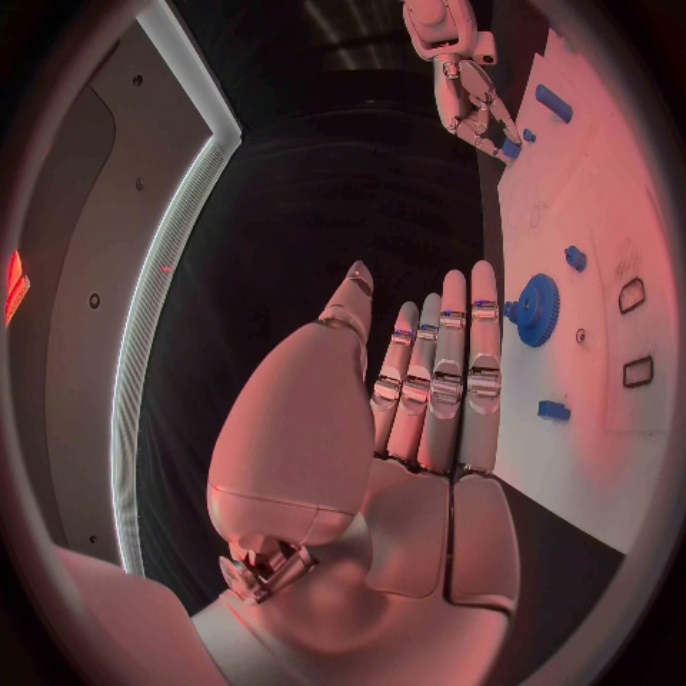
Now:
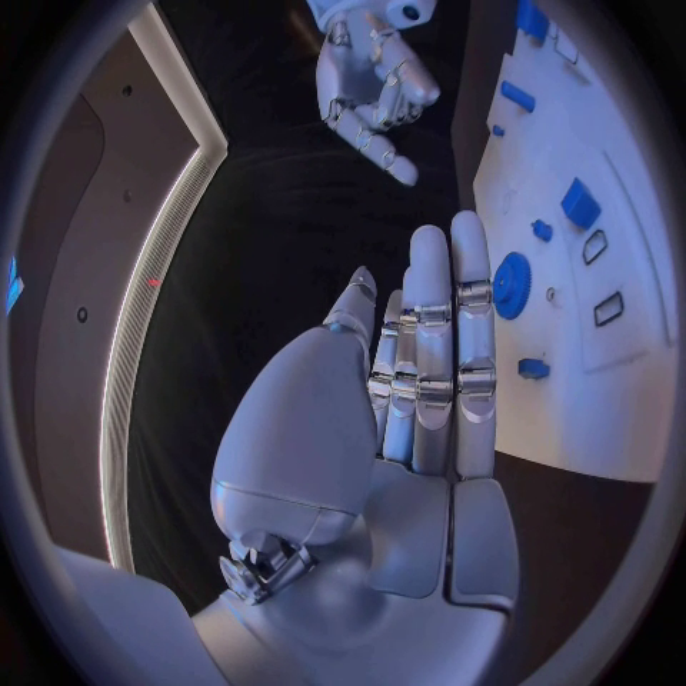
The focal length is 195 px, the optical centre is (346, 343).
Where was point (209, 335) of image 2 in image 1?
[220, 324]
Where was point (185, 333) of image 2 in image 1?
[196, 321]
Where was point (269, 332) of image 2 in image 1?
[280, 325]
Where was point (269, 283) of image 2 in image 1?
[281, 276]
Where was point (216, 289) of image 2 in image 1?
[228, 279]
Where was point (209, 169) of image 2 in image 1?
[223, 156]
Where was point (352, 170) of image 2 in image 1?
[369, 163]
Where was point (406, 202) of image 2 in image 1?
[426, 199]
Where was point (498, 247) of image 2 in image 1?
[524, 265]
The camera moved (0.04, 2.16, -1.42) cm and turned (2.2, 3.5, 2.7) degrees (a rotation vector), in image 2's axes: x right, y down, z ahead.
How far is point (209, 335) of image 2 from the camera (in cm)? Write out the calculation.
Same point in image 1: (220, 324)
Lens distortion: too large to triangulate
Depth ≈ 80.7 cm
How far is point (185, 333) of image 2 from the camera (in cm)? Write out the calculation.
Same point in image 1: (196, 321)
Lens distortion: too large to triangulate
Depth ≈ 84.9 cm
